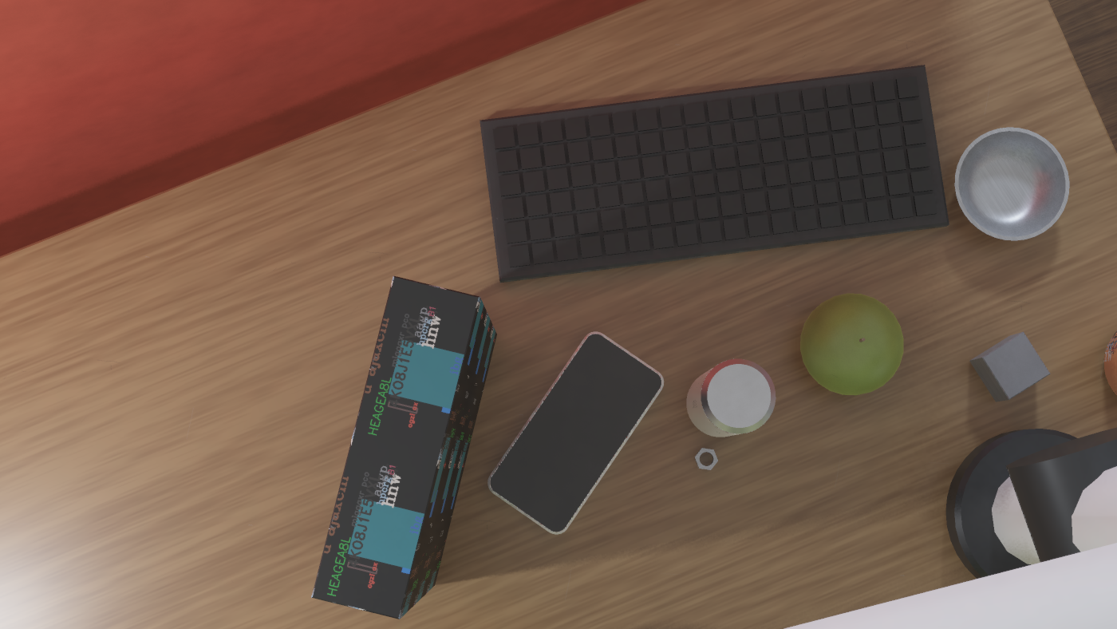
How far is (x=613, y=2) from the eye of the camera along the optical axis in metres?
1.50

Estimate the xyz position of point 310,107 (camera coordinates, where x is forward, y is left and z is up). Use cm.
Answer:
(143.7, 22.6, 18.9)

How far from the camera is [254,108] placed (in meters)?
1.37

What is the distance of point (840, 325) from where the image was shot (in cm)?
117.8

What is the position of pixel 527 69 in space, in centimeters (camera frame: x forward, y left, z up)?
(126.7, 2.5, 19.8)

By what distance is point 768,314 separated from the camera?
1248mm

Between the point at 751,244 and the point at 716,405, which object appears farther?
the point at 751,244

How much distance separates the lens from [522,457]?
4.033 feet

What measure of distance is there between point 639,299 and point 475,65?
38.3 cm

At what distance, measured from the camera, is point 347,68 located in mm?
1366

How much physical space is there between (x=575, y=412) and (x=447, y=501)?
0.475 feet

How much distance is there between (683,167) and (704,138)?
0.03 meters

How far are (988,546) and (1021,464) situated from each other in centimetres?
15.7

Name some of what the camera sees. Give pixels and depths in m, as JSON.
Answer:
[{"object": "bowl", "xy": [1012, 183], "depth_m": 1.255}, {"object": "box", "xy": [407, 450], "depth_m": 0.961}]

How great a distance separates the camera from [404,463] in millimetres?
960

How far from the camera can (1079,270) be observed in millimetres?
1252

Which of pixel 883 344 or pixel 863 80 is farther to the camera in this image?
pixel 863 80
